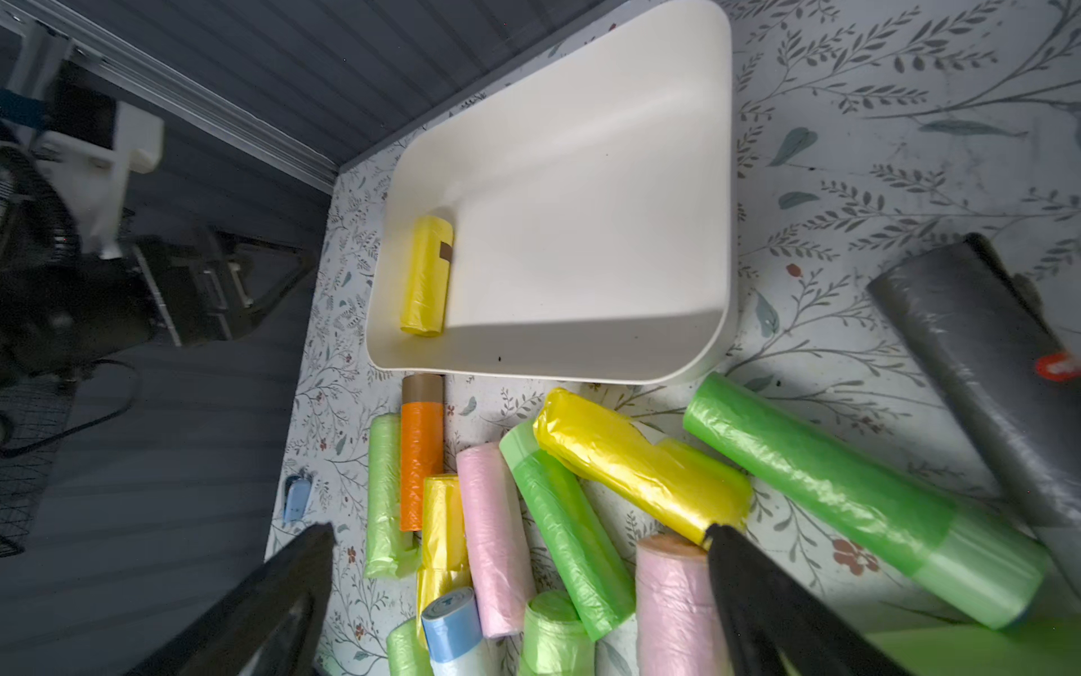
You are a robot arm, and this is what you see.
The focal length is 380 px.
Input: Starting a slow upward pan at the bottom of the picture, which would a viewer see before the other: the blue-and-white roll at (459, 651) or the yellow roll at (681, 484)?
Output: the blue-and-white roll
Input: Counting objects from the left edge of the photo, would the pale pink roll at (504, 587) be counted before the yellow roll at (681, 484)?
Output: yes
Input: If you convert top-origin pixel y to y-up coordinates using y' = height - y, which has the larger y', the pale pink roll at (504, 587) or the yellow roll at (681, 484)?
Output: the yellow roll
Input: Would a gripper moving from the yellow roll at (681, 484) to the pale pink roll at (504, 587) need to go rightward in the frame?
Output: no
